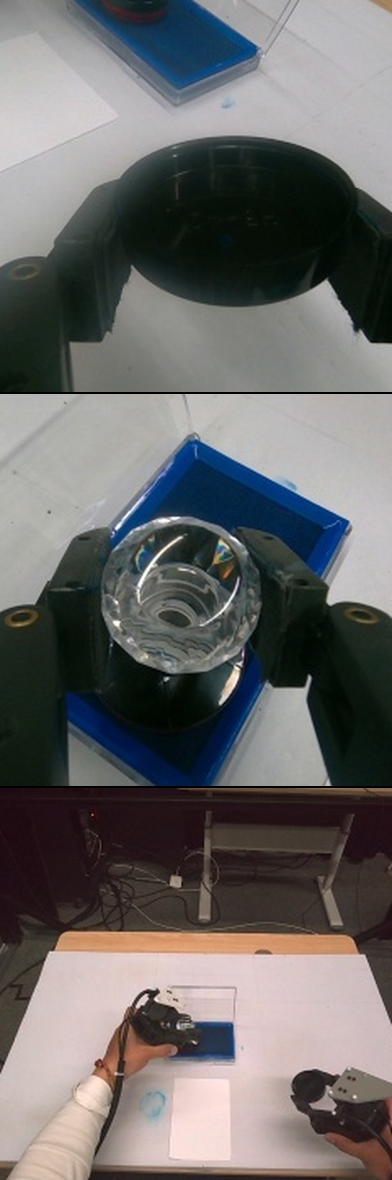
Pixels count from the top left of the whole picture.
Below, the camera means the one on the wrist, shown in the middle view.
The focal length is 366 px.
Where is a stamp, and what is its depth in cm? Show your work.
Position in the image: (181, 598)
Opposite edges: (181, 517), (181, 674)
Size in pixels = 674 − 517 = 157 px
Physical size ≈ 4.3 cm
Depth = focal length × physical size ÷ size in pixels = 366 × 4.3 ÷ 157 = 10.0 cm
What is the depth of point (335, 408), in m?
0.212
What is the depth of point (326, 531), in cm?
15.8
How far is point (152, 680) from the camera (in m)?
0.107
